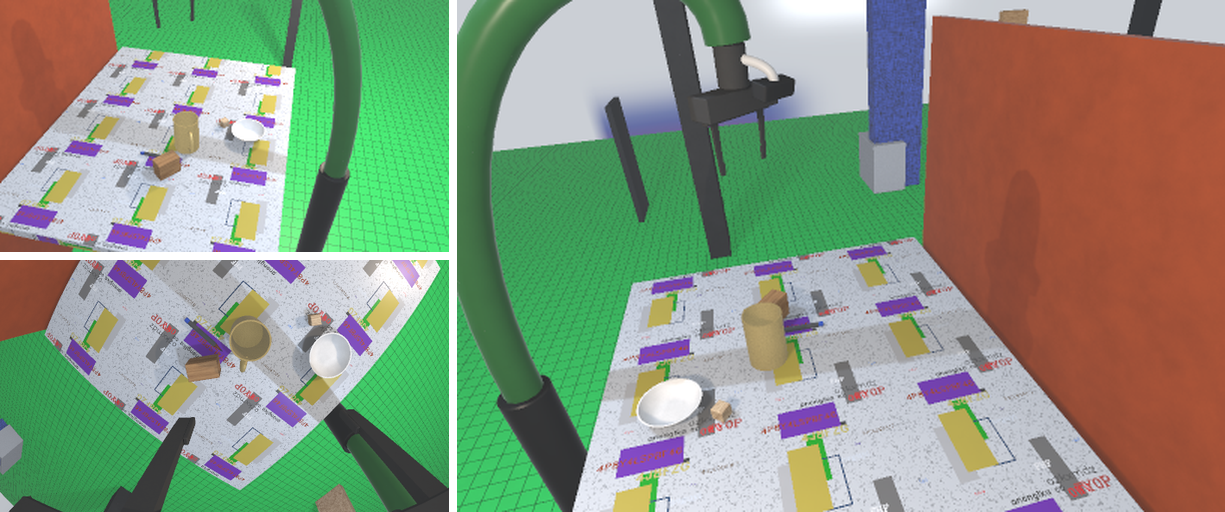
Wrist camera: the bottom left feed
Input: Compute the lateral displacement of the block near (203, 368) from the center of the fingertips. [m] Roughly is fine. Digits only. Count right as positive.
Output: -0.09
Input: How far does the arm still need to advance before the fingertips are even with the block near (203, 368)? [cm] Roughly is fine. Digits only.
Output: 35
